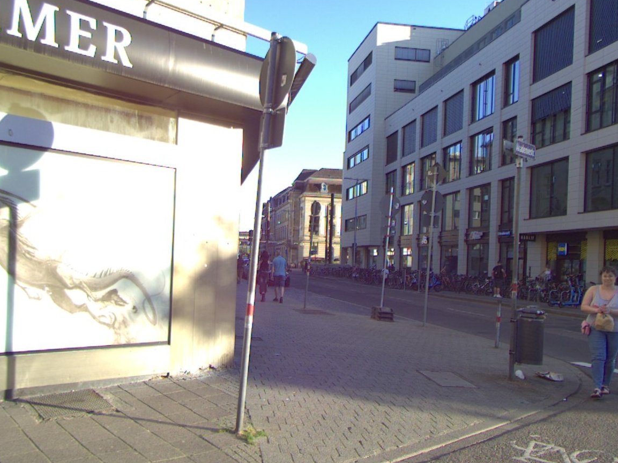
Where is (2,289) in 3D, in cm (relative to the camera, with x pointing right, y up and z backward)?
(-292, -53, -472)

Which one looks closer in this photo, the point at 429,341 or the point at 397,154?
the point at 429,341

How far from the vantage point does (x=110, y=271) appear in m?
5.43

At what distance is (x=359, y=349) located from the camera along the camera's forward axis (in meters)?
8.74

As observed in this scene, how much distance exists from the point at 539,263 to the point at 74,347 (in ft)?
122

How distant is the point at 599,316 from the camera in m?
6.77

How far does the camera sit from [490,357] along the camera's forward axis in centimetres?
944

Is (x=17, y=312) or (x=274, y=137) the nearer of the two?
(x=274, y=137)

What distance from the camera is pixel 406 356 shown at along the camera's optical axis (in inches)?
335

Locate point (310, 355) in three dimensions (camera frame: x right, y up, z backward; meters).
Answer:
(0.01, -1.76, -7.78)

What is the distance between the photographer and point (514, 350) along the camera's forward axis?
7528 mm

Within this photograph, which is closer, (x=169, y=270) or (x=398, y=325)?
(x=169, y=270)

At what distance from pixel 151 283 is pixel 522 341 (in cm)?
499

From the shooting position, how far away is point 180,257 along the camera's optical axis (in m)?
6.00

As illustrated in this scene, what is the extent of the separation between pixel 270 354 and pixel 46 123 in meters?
4.28

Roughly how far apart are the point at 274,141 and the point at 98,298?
8.49 feet

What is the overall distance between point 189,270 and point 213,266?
1.13 feet

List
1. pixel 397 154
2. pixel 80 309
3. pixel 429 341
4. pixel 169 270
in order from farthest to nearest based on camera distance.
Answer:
pixel 397 154, pixel 429 341, pixel 169 270, pixel 80 309

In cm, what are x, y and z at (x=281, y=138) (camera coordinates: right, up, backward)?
(-24, 75, -445)

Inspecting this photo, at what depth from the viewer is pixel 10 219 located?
4737 millimetres

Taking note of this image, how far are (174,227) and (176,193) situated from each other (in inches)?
15.1

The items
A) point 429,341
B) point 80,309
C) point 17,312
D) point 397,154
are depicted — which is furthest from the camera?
point 397,154

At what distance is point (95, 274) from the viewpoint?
5.32 m
